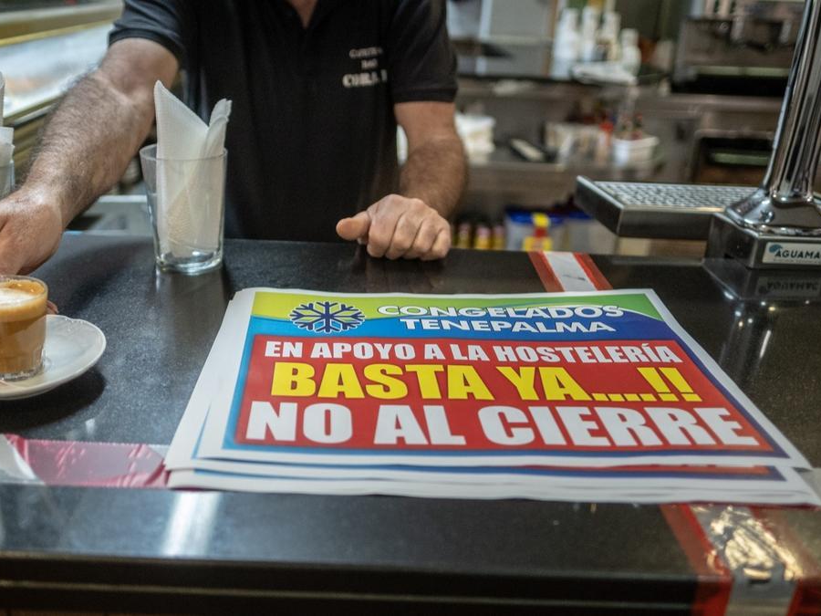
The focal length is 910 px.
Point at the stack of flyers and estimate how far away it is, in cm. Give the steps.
Location: (476, 402)
Opposite edges: (195, 385), (805, 459)
Span in the image = √((805 - 195)² + (459 - 385)²) = 614 px
Physical span ≈ 41.0 cm
Depth = focal length · physical span / span in the image = 910 · 41.0 / 614 = 60.8 cm
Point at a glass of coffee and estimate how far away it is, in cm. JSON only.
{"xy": [6, 325], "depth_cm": 60.3}
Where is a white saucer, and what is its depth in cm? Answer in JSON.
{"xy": [57, 352], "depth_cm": 65.1}
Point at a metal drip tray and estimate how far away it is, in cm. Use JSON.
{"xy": [691, 210], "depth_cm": 91.2}
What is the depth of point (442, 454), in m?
0.556
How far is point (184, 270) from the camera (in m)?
0.842
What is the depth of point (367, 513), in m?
0.515
